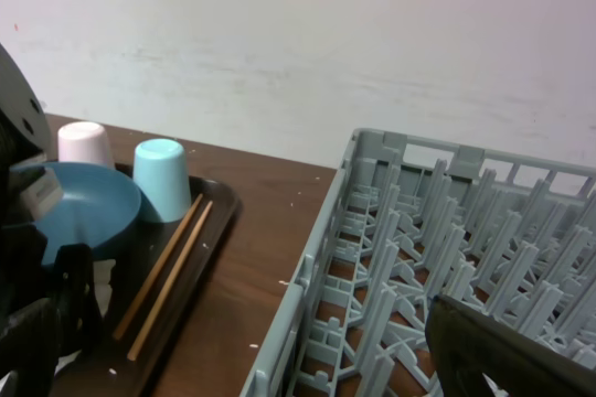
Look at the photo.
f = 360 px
the light blue cup at pixel column 161, row 176 aperture needed (centimetres): 6.0
longest side of the light blue cup at pixel column 161, row 176 (centimetres): 10.0
distance camera to the black tray (centimetres): 25.7
the black tray at pixel column 102, row 374 distance from the light blue cup at pixel column 161, row 176 (centimetres): 21.3
